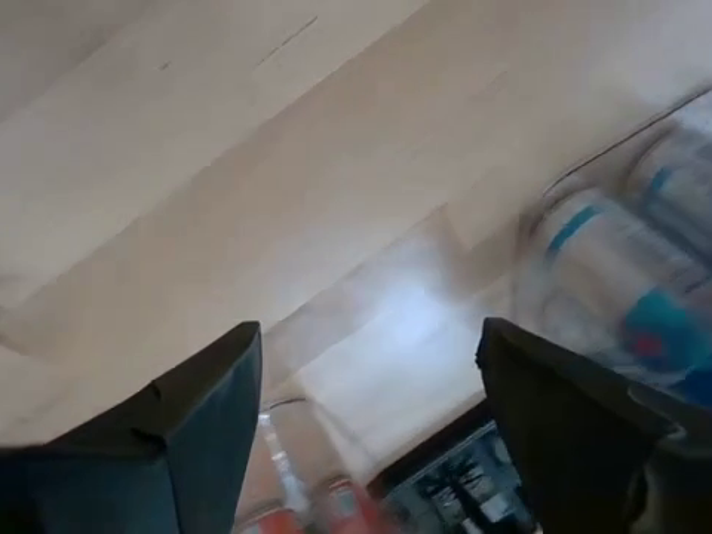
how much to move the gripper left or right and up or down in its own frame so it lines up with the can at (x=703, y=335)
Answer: Right by 6.1 inches; down by 1.8 inches.
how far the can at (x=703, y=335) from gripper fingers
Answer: 7.2 inches.
